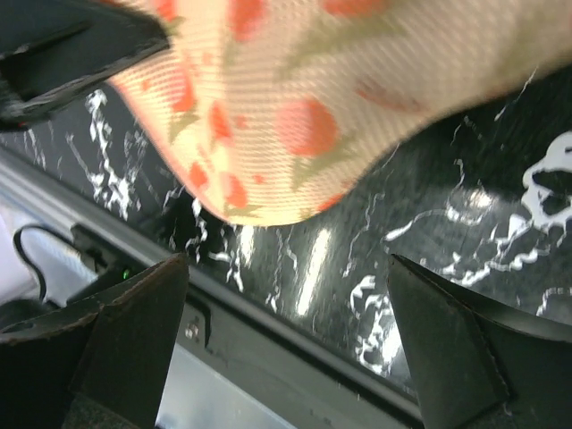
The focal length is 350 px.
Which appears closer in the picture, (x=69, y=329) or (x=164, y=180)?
(x=69, y=329)

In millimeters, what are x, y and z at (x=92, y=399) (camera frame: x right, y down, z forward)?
(-45, 41, 79)

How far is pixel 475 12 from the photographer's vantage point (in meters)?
0.12

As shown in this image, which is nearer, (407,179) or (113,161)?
(407,179)

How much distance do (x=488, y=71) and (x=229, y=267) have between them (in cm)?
22.8

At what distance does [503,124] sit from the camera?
141 millimetres

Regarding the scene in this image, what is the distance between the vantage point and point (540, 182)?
0.14 meters

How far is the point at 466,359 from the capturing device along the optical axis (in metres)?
0.08

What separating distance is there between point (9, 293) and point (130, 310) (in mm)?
687

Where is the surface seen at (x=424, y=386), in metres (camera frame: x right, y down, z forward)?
(0.043, 0.053, 0.110)

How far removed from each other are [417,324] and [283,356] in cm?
22.5

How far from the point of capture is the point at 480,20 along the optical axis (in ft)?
0.38

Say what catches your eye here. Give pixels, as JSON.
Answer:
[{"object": "bag", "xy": [296, 98]}]

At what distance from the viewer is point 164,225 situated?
0.31 metres

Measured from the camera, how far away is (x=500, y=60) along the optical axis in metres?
0.12

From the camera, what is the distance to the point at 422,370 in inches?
4.40

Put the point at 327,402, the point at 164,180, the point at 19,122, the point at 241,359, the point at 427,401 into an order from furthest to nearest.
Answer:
the point at 241,359 > the point at 327,402 > the point at 164,180 > the point at 19,122 > the point at 427,401
